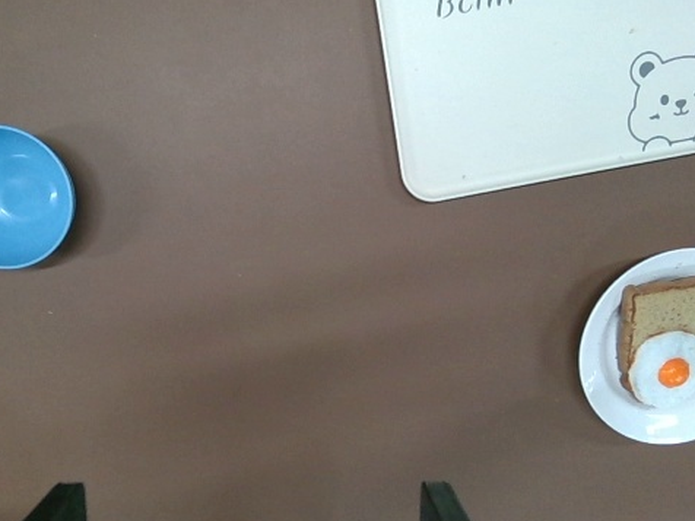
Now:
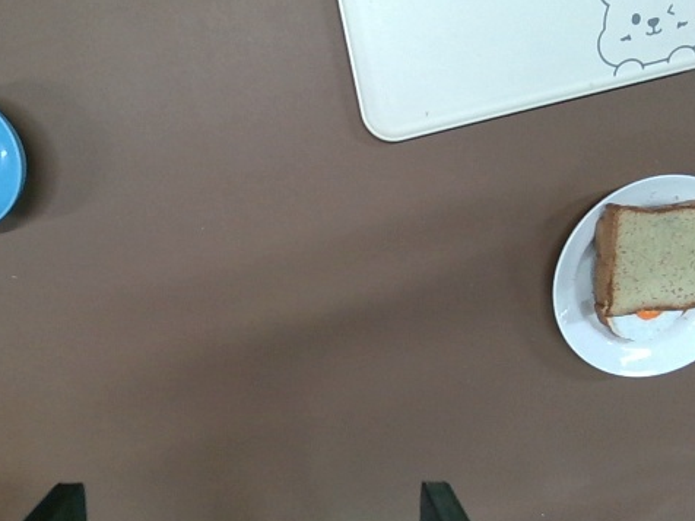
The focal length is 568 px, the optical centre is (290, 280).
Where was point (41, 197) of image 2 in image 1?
[86, 236]
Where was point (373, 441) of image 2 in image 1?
[394, 495]
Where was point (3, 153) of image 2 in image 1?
[54, 193]
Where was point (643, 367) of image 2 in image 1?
[665, 434]
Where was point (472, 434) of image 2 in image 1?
[493, 493]
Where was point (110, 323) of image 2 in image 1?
[141, 363]
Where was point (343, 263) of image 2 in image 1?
[375, 316]
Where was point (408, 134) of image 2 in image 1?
[444, 196]
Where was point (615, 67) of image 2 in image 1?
[644, 143]
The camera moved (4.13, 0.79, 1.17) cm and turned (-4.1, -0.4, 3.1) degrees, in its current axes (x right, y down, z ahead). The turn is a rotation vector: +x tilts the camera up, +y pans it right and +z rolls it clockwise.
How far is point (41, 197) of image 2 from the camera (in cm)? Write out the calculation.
Match in image 1: (86, 236)
Lens distortion: small
Corrected for the turn = (86, 236) rotated by (4.1, 0.4, -3.1) degrees = (86, 206)
Shift in x = 86 − 41 = 45 px
Pixels from centre = 86 − 290 = -204 px
Depth = (focal length × move right − pixels from centre × move ahead) / shift = (568 × 4.13 − (-204) × 1.17) / 45 = (2345.84 − (-238.68)) / 45 = 2584.52 / 45 = 57.4 cm
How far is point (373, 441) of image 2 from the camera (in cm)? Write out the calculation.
Match in image 1: (394, 495)
Lens distortion: small
Corrected for the turn = (394, 495) rotated by (4.1, 0.4, -3.1) degrees = (406, 444)
Shift in x = 406 − 373 = 33 px
Pixels from centre = 406 − 290 = 116 px
Depth = (focal length × move right − pixels from centre × move ahead) / shift = (568 × 4.13 − 116 × 1.17) / 33 = (2345.84 − 135.72) / 33 = 2210.12 / 33 = 67.0 cm
